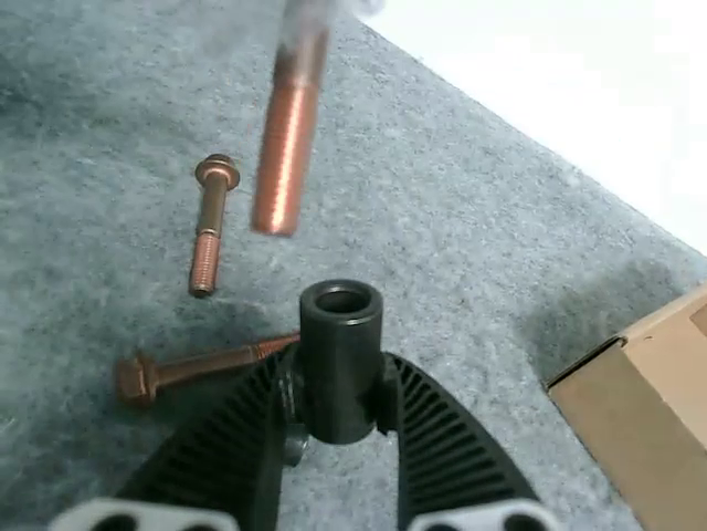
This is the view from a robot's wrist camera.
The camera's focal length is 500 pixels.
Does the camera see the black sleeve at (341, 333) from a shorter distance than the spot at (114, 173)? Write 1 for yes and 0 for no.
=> 1
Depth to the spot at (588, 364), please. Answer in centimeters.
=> roughly 21.6 cm
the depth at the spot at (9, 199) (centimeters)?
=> roughly 19.9 cm
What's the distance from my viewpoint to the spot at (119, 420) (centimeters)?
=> roughly 16.3 cm
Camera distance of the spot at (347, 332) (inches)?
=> roughly 4.2 in
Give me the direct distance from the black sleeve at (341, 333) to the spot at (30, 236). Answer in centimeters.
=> roughly 15.4 cm
